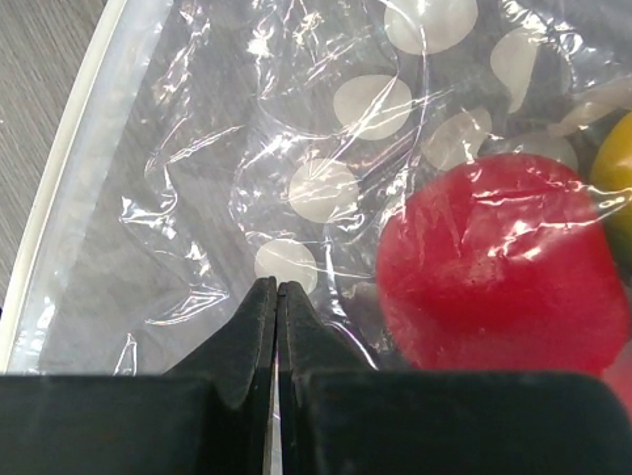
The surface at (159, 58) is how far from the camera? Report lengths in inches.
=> I'd estimate 8.7 in.
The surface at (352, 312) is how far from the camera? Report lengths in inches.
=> I'd estimate 9.0 in.
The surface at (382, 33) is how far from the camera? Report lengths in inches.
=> I'd estimate 8.0 in.
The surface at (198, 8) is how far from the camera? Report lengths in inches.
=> I'd estimate 8.4 in.
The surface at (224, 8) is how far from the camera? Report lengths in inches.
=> I'd estimate 8.4 in.
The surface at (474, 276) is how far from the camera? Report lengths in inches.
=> I'd estimate 6.0 in.
